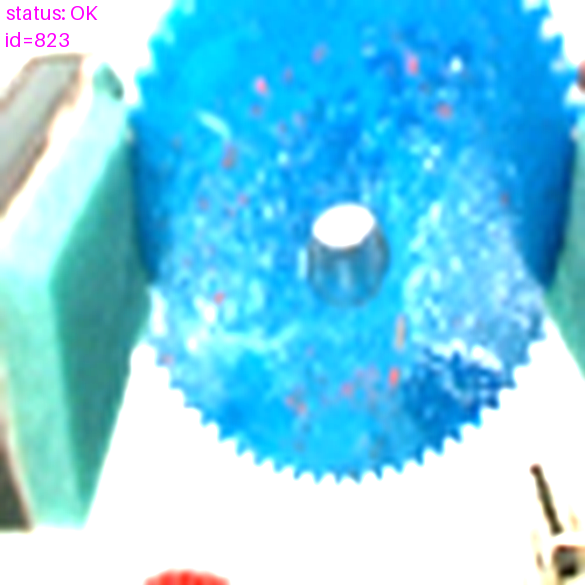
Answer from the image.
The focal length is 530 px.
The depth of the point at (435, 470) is 36.3 centimeters.
